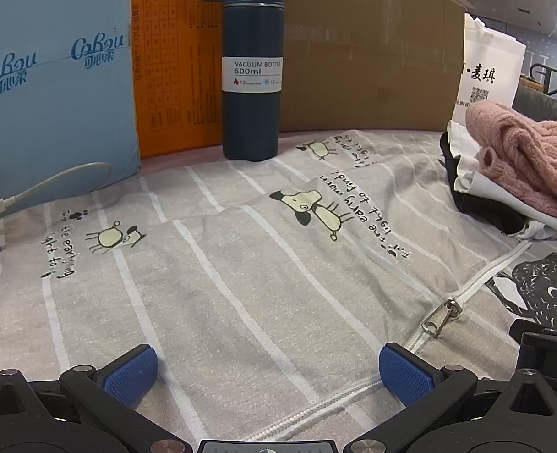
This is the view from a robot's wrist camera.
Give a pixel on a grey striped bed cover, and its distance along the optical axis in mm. <245, 279>, 187 millimetres
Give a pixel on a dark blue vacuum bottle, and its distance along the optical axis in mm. <252, 69>, 333 millimetres
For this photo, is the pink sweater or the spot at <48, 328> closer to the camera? the spot at <48, 328>
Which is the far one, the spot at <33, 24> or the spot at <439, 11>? the spot at <439, 11>
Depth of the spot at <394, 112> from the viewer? 566 millimetres
